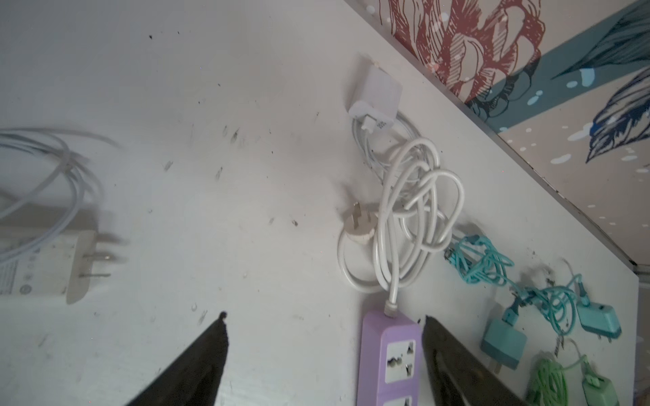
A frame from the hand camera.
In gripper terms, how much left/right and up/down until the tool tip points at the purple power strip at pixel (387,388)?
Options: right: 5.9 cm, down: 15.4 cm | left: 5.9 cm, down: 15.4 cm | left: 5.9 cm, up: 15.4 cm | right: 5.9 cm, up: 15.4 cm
right: 5.9 cm, down: 15.4 cm
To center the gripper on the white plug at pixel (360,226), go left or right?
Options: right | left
right
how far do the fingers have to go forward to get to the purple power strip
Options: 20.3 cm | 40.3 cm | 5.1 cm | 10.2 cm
5.1 cm
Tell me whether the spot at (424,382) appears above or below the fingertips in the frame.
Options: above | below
below
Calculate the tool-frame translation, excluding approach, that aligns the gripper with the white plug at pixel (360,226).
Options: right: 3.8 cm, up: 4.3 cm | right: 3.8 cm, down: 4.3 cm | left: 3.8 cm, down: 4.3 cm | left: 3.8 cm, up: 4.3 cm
right: 3.8 cm, down: 4.3 cm
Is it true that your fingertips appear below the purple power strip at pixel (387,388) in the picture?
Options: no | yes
no
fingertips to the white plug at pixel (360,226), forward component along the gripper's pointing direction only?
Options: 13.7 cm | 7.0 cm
13.7 cm
